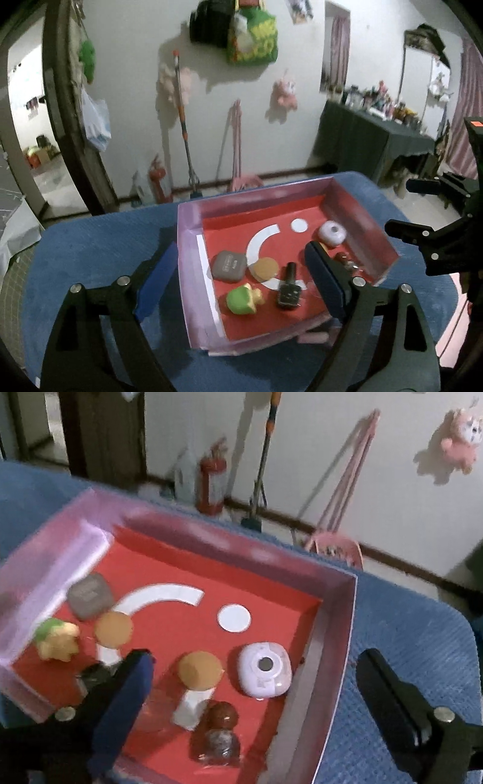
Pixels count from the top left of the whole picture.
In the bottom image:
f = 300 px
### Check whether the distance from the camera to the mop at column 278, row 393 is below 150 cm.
Yep.

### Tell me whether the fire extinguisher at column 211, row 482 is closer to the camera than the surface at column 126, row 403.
Nope.

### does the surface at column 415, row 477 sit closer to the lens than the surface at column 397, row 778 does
Nope.

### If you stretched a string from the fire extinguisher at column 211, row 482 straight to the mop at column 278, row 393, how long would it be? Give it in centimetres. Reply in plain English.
Roughly 55.1 cm in a straight line.

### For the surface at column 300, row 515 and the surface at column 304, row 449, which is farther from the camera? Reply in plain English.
The surface at column 300, row 515 is farther.

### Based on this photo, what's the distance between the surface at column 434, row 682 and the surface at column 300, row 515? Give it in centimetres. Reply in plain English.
Around 125.3 cm.

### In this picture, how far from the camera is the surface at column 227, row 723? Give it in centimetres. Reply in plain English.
I'd say 22.1 cm.

